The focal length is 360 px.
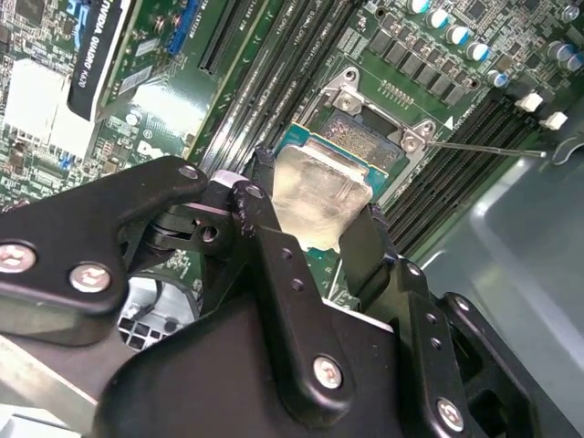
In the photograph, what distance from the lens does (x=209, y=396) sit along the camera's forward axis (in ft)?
0.182

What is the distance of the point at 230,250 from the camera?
109mm

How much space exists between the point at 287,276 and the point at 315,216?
7.3 centimetres

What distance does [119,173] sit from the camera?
0.089 m

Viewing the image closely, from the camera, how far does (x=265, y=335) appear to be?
7.0cm

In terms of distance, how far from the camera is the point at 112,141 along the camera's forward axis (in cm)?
21.2

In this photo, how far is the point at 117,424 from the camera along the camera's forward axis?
0.048 metres

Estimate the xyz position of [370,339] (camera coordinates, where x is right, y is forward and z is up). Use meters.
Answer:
(0.019, 0.084, -0.029)

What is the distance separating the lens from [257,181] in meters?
0.128

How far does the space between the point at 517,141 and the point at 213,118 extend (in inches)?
6.98

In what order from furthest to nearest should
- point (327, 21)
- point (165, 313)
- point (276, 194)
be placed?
point (165, 313) → point (327, 21) → point (276, 194)

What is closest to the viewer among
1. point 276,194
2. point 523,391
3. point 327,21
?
point 523,391

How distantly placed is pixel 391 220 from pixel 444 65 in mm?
99

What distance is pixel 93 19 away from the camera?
11.9cm

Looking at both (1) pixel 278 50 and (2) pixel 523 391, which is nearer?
(2) pixel 523 391

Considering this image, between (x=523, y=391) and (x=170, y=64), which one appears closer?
(x=523, y=391)

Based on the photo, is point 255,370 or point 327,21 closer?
point 255,370

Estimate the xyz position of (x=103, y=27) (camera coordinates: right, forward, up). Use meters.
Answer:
(-0.062, 0.119, 0.063)

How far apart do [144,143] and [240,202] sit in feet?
0.440

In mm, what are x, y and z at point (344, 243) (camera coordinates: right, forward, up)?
(23, 153, -11)

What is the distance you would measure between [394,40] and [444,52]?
0.029m

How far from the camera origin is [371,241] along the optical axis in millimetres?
137

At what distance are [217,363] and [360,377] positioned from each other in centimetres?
3.0
